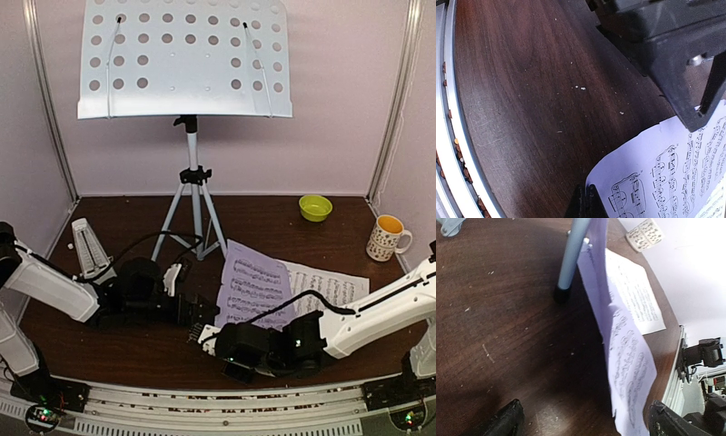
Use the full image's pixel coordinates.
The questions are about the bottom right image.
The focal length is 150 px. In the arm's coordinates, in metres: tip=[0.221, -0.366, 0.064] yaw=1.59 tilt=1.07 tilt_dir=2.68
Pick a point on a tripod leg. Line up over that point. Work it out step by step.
Tripod leg: at (572, 259)
Spot straight below the gripper: (549, 407)
Gap right in the image: about -0.027 m, after correcting for the viewing angle (in raw pixels, the point is right of the landing spot)
Gap up in the image: about 0.117 m
Image right, in the arm's axes = (cos(yaw), sin(yaw)) = (cos(1.59), sin(1.59)) = (-0.019, 1.000)
Image up, in the arm's axes = (-sin(yaw), cos(yaw)) = (-1.000, -0.019)
Move = gap right * image right + gap up * image up = -0.027 * (-0.019, 1.000) + 0.117 * (-1.000, -0.019) = (-0.116, -0.029) m
Goal = tip + move = (0.221, -0.366) + (-0.116, -0.029) = (0.105, -0.395) m
Distance to move = sqrt((-0.116)^2 + (-0.029)^2) = 0.120 m
Lined up before the move (within 0.02 m)? 0.120 >= 0.02, so no
